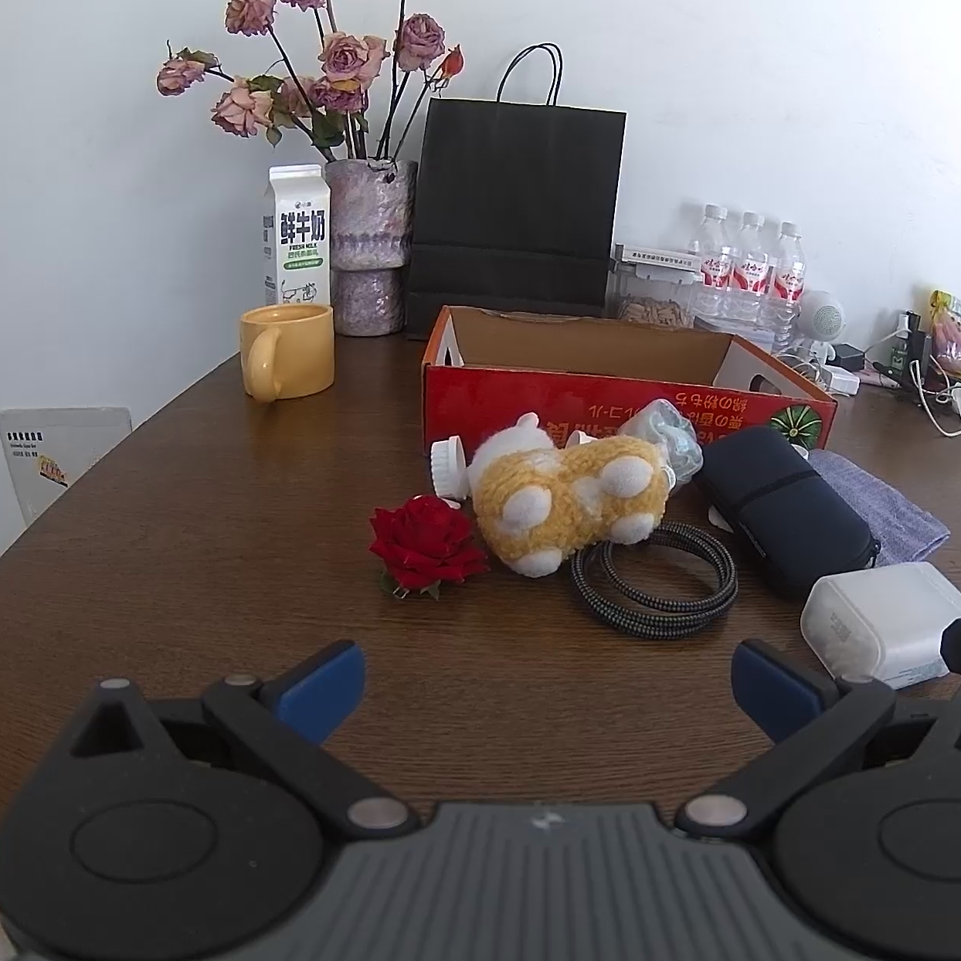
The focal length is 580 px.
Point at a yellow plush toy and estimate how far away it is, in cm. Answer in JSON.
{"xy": [572, 500], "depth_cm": 28.6}
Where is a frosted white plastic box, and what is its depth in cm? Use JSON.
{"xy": [889, 624], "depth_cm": 23.6}
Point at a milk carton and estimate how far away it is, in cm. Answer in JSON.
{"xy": [298, 234], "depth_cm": 59.8}
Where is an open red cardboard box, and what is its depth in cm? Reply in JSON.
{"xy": [615, 404], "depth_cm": 41.1}
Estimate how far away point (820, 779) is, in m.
0.066
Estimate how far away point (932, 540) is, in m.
0.322
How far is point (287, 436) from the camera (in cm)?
43.6
